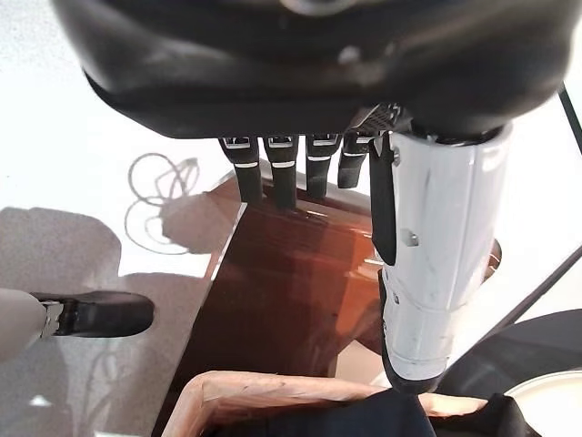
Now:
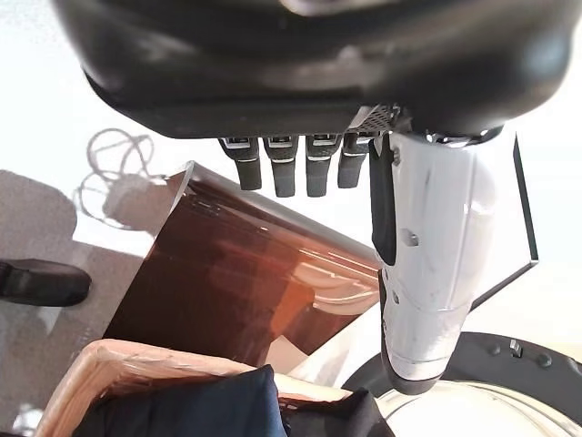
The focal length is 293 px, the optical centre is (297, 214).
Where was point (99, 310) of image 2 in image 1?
[166, 335]
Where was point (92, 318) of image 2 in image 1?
[161, 343]
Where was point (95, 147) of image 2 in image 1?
[137, 173]
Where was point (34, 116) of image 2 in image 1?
[77, 151]
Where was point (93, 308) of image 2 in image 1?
[160, 333]
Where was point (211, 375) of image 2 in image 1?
[328, 401]
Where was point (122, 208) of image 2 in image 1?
[172, 229]
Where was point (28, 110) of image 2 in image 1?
[71, 146]
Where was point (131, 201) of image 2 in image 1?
[180, 220]
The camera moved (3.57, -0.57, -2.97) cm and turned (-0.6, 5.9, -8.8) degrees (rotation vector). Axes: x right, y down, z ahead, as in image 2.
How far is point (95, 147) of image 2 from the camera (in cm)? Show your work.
In image 1: (137, 173)
Lens distortion: small
Without the rotation = (137, 173) rotated by (0.6, -5.9, 8.8) degrees = (104, 139)
Disparity in x = 104 - 95 = 9 px, too small to triangulate
Estimated depth ≈ 44.9 cm
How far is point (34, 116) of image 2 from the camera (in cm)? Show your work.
In image 1: (77, 151)
Lens distortion: small
Without the rotation = (77, 151) rotated by (0.6, -5.9, 8.8) degrees = (39, 104)
Disparity in y = 104 - 116 = -12 px
Pixels from centre = 104 - 214 = -110 px
Depth = (focal length * move down - pixels from centre * move ahead) / disparity = (293 * (-0.57) - (-110) * (-2.97)) / (-12) = (-167.01 - 326.7) / (-12) = -493.71 / (-12) = 41.1 cm
